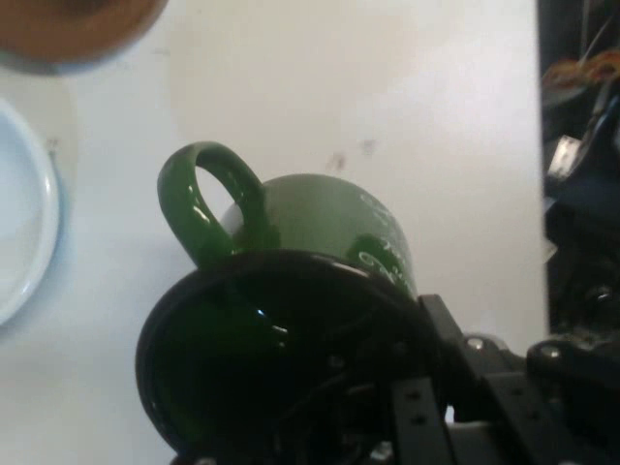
the surface at (x=193, y=239) vs the surface at (x=169, y=242), which is further away -> My answer is the surface at (x=169, y=242).
What depth does the camera see the surface at (x=267, y=93) at? Roughly is fine. -> 37cm, roughly.
What depth does the camera see the surface at (x=102, y=106) at? Roughly is fine. -> 37cm from the camera.
Can you estimate how far the surface at (x=23, y=98) is from the surface at (x=169, y=242)? Roughly is fine. -> Just about 13cm.
Report the depth value at the surface at (x=31, y=187). Roughly is fine. -> Depth: 36cm.
